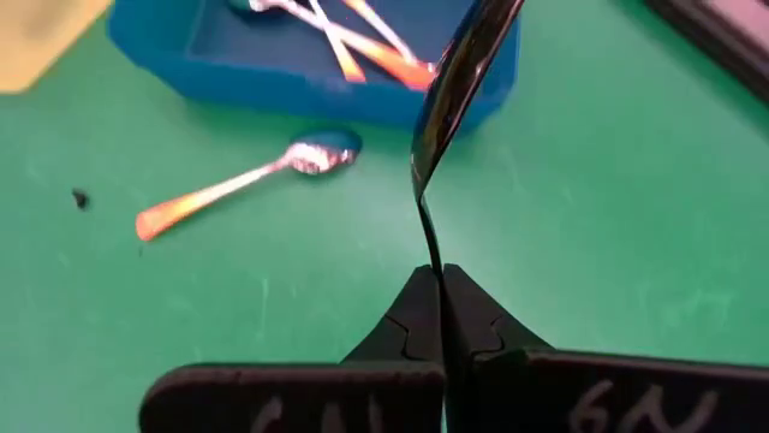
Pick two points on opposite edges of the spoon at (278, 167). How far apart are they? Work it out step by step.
True size ≈ 17.2 cm
Edge pixels: (136, 221), (359, 137)
Size in pixels = sqrt((359 - 136)^2 + (221 - 137)^2) = 238 px
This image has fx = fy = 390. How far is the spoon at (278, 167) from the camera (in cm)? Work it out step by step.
Distance from the camera = focal length * true size / size in pixels = 390 * 17.2 / 238 = 28.2 cm
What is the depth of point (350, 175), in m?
0.293
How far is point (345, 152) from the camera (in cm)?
29.1
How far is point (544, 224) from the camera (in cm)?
28.5
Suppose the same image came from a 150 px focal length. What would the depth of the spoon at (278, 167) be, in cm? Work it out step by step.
Distance from the camera = focal length * true size / size in pixels = 150 * 17.2 / 238 = 10.8 cm
